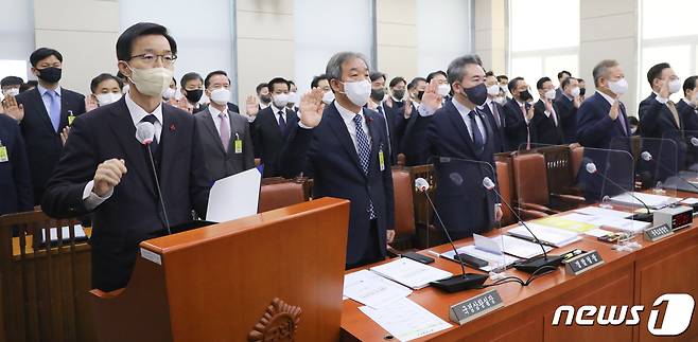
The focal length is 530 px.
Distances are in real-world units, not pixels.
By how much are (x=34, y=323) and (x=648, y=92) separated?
890cm

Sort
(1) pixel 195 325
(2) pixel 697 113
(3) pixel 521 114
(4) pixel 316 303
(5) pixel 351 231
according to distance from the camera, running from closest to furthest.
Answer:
1. (1) pixel 195 325
2. (4) pixel 316 303
3. (5) pixel 351 231
4. (2) pixel 697 113
5. (3) pixel 521 114

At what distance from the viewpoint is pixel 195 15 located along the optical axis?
7180 mm

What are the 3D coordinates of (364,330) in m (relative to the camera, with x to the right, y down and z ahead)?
(0.04, 0.43, 1.44)

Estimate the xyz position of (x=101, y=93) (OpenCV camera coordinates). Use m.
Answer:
(-1.81, -0.57, 3.88)

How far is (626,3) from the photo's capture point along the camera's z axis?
334 inches

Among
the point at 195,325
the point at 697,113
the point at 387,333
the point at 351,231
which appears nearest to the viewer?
the point at 195,325

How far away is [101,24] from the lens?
249 inches

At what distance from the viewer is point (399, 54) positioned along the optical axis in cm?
916

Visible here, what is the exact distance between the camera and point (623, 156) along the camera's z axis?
9.12 ft

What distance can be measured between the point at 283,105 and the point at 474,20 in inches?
256

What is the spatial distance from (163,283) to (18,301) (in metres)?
1.65

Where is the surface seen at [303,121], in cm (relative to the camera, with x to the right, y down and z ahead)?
(-19, -21, 227)

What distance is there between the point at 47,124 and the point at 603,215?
144 inches

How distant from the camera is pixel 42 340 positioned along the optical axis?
224 centimetres

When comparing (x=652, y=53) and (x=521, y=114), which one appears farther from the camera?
(x=652, y=53)

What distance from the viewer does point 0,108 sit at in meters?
3.60

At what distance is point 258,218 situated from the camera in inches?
42.6

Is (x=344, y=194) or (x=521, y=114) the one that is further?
(x=521, y=114)

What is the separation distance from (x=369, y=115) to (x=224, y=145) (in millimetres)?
1414

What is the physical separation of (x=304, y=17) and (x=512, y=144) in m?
3.98

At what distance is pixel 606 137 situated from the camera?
3852 mm

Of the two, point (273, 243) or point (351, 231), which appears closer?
point (273, 243)
